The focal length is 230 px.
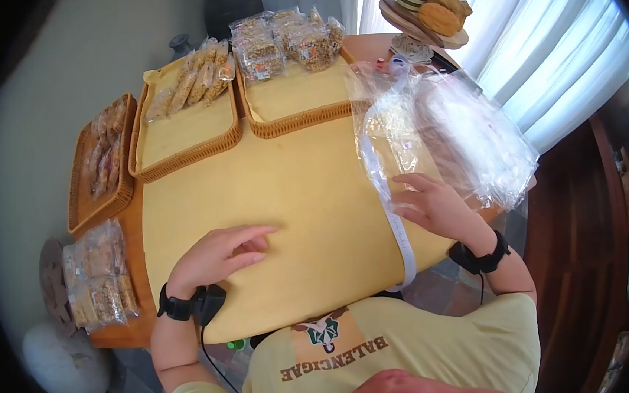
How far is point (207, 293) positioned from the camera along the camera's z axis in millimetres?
260

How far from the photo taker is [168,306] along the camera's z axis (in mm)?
217

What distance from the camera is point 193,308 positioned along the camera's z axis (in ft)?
0.818

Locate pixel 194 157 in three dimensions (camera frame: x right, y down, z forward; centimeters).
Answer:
(-22.0, -7.1, 37.3)

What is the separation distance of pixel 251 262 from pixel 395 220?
0.226m

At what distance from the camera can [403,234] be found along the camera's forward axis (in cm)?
33.6

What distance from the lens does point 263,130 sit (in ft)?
1.231

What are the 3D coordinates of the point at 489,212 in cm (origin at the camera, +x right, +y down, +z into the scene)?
(32.7, 2.9, 33.3)

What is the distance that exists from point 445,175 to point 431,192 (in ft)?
0.395

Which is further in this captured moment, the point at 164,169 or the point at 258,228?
the point at 164,169

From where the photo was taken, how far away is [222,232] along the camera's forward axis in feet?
0.839

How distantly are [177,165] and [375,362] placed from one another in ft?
1.436

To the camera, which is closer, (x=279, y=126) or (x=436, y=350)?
(x=436, y=350)

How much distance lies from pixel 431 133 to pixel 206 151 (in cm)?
42.8

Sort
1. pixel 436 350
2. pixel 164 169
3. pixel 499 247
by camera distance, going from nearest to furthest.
pixel 436 350 → pixel 499 247 → pixel 164 169

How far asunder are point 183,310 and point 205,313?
0.039 m

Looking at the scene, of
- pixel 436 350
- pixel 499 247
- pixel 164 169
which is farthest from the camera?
pixel 164 169

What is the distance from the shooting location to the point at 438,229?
0.893 ft

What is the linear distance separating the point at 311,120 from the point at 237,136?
0.137 metres

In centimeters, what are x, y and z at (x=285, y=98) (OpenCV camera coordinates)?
(-5.9, -19.7, 42.4)

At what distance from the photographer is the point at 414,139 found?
39.4 centimetres

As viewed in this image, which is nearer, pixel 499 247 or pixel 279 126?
pixel 499 247

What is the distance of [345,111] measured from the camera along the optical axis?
0.389m
